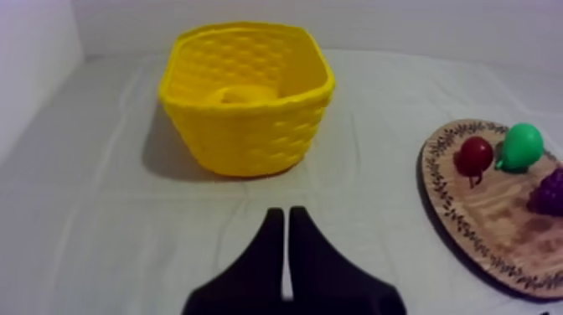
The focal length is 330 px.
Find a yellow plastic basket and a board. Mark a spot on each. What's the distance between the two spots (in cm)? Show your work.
Yellow plastic basket: pixel (245, 92), depth ≈ 50.8 cm
Board: pixel (508, 237), depth ≈ 31.9 cm
Offset in the image plane ≈ 39.4 cm
Depth offset = 50.8 - 31.9 = 18.9 cm
Total distance = √(offset in the image plane² + depth offset²) = √(39.4² + 18.9²) = 43.7 cm
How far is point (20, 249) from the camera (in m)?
0.29
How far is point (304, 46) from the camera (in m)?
0.44
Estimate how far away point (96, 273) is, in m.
0.28
